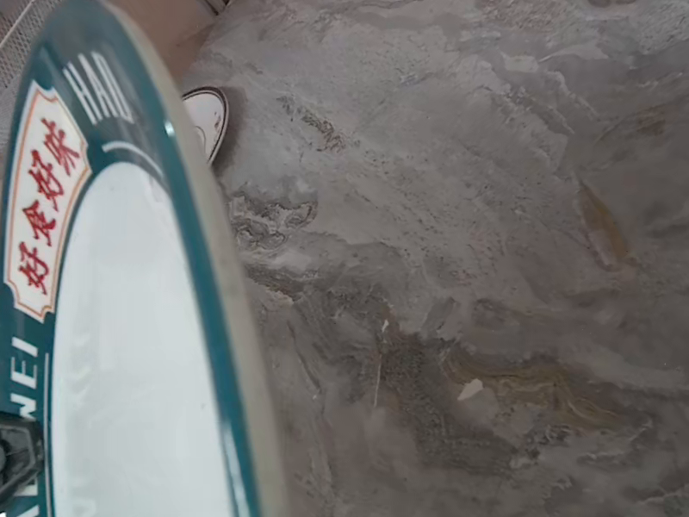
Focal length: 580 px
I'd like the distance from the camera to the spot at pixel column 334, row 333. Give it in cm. 34.3 cm.
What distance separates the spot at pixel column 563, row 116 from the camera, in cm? 33.8 cm.
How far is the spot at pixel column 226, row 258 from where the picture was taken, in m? Estimated at 0.075 m.
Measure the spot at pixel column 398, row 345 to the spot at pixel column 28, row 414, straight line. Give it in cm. Roughly 18.7 cm.
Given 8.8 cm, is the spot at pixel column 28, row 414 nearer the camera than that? No
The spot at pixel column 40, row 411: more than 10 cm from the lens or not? Yes
